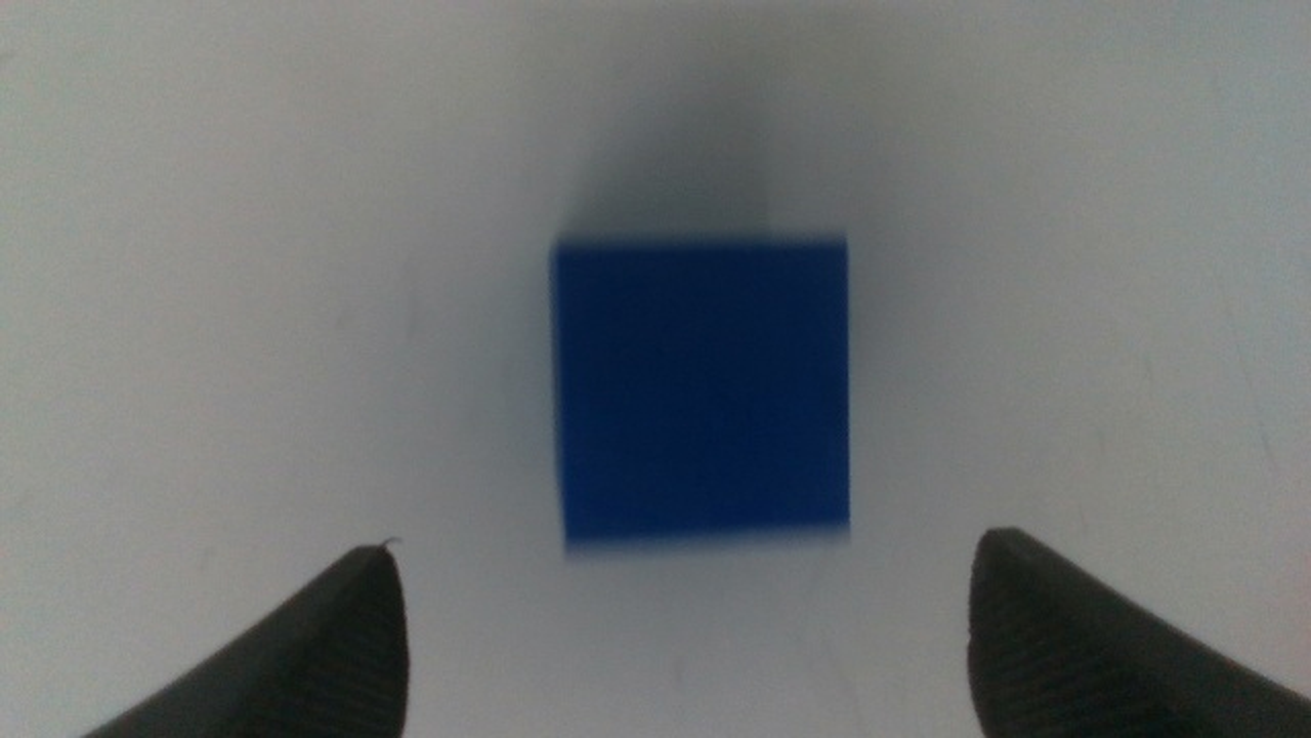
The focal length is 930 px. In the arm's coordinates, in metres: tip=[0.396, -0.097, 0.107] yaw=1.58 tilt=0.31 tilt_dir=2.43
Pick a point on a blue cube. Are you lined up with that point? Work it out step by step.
Blue cube: pixel (703, 390)
Spot straight below the gripper: (628, 518)
Offset right in the picture ≈ 0.013 m
Offset up in the picture ≈ 0.022 m
Picture right, in the arm's axes = (cos(yaw), sin(yaw)) = (cos(1.58), sin(1.58)) = (-0.009, 1.000)
Picture up, in the arm's axes = (-sin(yaw), cos(yaw)) = (-1.000, -0.009)
Move = offset right × picture right + offset up × picture up = 0.013 × (-0.009, 1.000) + 0.022 × (-1.000, -0.009) = (-0.022, 0.013) m
Goal = tip + move = (0.396, -0.097) + (-0.022, 0.013) = (0.374, -0.084) m
Distance to move = √((-0.022)² + 0.013²) = 0.026 m
Lined up (within 0.02 m)? 0.026 ≥ 0.02, so no
